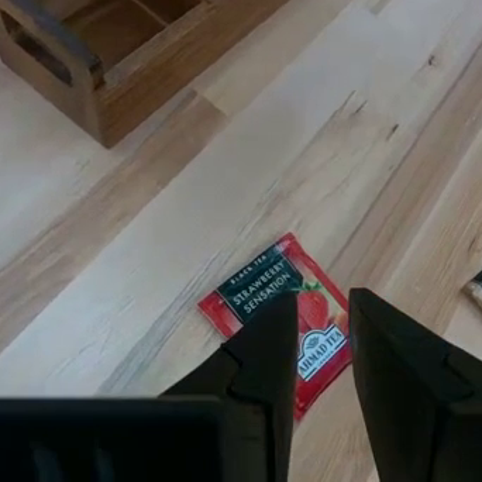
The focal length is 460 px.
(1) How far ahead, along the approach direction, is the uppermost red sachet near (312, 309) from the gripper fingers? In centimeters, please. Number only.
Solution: 11.9
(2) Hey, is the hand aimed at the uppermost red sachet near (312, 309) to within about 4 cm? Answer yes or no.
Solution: no
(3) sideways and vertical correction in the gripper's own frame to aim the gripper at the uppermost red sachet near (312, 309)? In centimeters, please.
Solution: right: 0.4 and down: 6.6
